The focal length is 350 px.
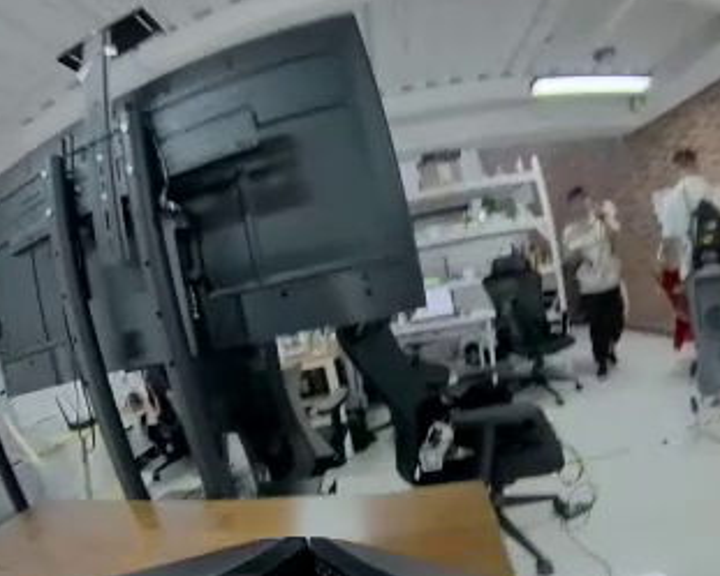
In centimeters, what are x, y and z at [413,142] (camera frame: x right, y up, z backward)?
(49.8, 135.2, -326.1)

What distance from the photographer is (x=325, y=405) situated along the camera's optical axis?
1206 mm

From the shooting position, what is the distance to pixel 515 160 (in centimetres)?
341.8

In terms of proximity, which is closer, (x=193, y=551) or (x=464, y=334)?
(x=193, y=551)

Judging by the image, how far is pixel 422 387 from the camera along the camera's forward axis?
131.1 centimetres

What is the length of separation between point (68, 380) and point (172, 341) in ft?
1.292

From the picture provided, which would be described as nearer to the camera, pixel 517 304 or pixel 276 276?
pixel 276 276

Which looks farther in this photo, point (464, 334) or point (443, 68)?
point (464, 334)

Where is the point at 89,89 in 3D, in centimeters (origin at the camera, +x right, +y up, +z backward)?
(-54.2, 45.8, -59.2)

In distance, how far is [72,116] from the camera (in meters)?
1.760

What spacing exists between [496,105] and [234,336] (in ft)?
11.346

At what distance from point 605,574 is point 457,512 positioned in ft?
3.324

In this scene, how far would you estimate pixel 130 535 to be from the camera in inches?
15.06

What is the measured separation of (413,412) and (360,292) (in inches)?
25.94

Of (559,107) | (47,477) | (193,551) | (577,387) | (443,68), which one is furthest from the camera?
(559,107)

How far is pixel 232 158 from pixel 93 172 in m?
0.297

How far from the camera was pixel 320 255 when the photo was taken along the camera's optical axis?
0.630 meters

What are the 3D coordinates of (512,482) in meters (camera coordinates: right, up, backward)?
(0.480, -0.558, -0.908)

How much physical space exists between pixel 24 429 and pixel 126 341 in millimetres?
1570

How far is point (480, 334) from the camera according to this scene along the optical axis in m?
3.014

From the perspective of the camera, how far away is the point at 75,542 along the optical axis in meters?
0.361

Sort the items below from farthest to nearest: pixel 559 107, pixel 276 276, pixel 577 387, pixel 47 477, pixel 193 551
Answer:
pixel 559 107
pixel 577 387
pixel 47 477
pixel 276 276
pixel 193 551

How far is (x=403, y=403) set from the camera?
1.090 metres
